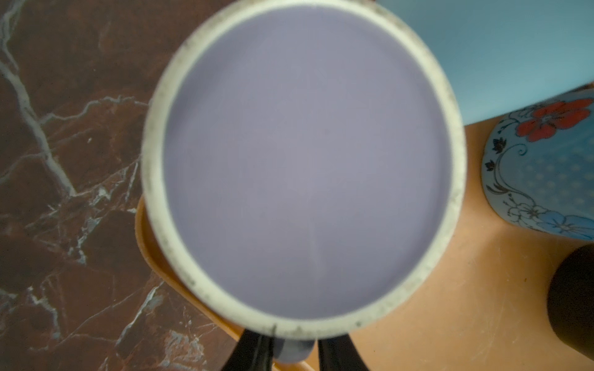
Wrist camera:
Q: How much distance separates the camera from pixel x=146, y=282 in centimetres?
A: 13.2 centimetres.
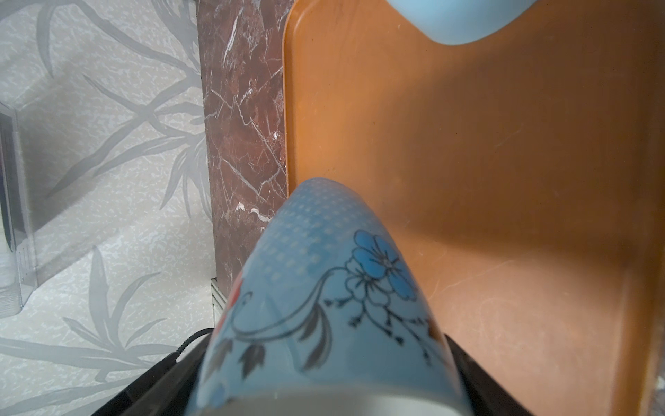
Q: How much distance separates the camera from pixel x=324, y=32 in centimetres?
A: 22.7 centimetres.
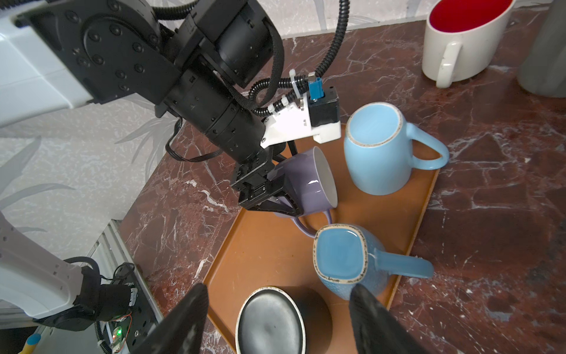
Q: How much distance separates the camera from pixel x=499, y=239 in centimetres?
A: 21.6 centimetres.
